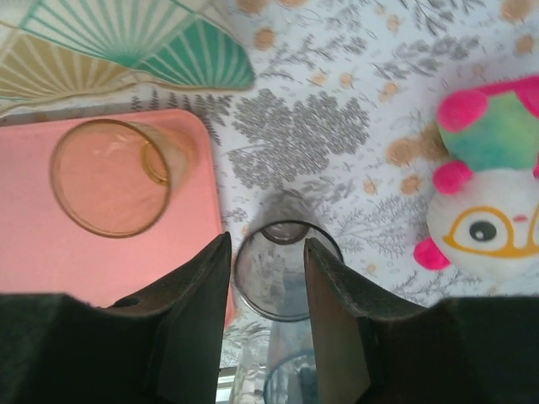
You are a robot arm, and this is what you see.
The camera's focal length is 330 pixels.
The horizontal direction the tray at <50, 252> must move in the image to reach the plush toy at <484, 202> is right.
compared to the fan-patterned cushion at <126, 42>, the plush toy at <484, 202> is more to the right in this shot.
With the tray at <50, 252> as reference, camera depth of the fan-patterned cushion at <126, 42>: closer.
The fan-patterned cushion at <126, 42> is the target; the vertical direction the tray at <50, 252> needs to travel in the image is up.
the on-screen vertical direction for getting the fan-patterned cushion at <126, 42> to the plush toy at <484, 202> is down
